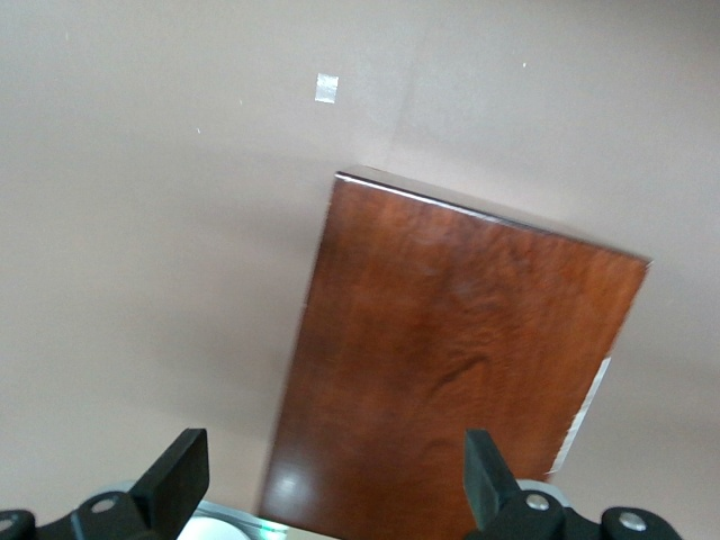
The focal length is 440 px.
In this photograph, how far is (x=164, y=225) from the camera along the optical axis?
569mm

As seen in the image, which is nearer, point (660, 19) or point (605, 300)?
point (605, 300)

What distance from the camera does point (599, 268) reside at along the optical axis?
0.34 meters

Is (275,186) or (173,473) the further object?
(275,186)

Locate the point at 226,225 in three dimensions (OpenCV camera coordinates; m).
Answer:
(-0.178, -0.064, 0.565)

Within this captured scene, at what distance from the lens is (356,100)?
1.692ft

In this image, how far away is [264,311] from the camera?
23.35 inches

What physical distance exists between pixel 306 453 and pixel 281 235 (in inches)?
10.83

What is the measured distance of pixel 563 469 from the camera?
0.63m

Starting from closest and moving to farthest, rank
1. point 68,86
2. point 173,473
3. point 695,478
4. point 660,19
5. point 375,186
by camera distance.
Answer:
point 173,473
point 375,186
point 660,19
point 68,86
point 695,478

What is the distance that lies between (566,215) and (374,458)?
1.210 ft

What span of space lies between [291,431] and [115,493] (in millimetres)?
301

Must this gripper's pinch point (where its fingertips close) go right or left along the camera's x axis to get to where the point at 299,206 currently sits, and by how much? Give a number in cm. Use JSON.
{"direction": "left", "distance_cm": 7.0}

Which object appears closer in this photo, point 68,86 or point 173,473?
point 173,473

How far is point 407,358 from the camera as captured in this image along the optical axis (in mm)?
372

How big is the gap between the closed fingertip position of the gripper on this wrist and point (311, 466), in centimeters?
27.2

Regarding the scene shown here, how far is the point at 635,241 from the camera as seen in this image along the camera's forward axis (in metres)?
0.54

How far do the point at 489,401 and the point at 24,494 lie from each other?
774 mm

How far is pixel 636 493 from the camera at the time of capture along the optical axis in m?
0.64

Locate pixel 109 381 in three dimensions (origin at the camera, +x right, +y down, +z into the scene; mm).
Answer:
(-374, 157, 637)

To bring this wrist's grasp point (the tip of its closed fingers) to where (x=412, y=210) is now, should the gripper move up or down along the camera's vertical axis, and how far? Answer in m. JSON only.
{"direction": "up", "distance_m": 0.112}

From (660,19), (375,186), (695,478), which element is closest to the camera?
(375,186)

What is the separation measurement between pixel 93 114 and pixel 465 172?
0.47 m

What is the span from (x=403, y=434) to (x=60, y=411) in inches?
22.26

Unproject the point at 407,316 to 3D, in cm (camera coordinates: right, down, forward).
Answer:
(3.7, 3.4, 36.2)

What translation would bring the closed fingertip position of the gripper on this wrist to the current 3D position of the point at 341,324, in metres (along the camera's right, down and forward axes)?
(-0.008, -0.021, 0.203)

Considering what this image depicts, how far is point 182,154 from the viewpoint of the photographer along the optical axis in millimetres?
544
